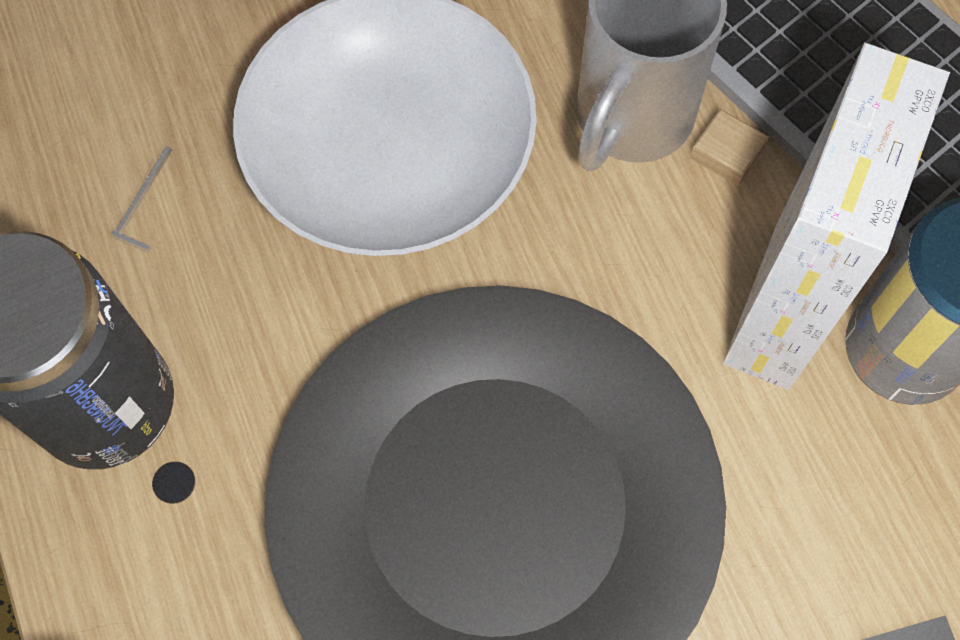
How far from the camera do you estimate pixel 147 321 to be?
27.60 inches

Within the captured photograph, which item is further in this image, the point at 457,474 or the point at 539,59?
the point at 539,59

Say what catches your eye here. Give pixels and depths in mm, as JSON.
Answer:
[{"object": "bowl", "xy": [384, 123], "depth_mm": 738}, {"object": "block", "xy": [729, 147], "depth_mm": 715}]

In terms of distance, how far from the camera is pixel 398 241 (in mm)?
695

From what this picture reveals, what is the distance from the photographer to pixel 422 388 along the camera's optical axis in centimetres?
67.9

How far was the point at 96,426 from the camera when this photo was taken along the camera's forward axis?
608 mm

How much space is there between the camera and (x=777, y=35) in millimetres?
744

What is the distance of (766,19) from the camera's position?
747mm

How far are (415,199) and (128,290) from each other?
166 millimetres

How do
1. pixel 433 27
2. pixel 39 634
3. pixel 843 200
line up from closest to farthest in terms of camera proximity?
pixel 843 200, pixel 39 634, pixel 433 27

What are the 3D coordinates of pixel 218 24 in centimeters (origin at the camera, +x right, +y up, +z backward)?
(-15.6, 17.7, -76.7)

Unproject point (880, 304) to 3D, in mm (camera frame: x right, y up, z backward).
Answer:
(195, 8, -624)

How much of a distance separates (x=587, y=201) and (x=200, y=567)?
28.9 centimetres

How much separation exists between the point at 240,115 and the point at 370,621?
0.28m

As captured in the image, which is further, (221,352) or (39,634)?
(221,352)

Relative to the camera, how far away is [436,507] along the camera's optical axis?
2.161 feet

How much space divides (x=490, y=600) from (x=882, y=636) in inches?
7.66

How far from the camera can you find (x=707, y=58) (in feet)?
2.13
